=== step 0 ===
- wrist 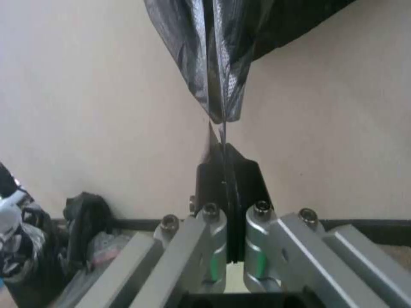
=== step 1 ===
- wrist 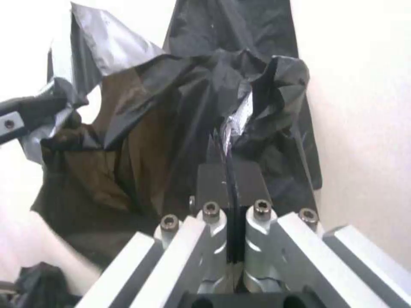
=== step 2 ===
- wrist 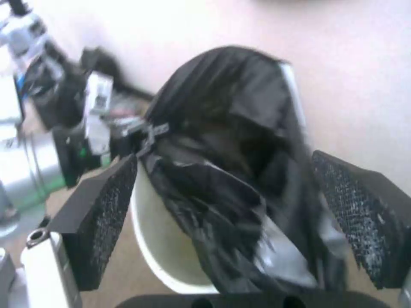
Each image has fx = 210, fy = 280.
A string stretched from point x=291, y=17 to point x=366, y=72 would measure 171 mm.
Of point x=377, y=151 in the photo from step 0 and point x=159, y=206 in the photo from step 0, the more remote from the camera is point x=159, y=206 in the photo from step 0.
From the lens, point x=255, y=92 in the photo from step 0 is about 434 mm away.
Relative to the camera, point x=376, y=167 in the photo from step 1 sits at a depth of 375 mm.
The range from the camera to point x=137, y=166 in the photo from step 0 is 742 mm.
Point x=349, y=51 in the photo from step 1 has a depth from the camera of 331 mm.
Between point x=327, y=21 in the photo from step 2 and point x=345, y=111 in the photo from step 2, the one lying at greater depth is point x=345, y=111 in the photo from step 2.
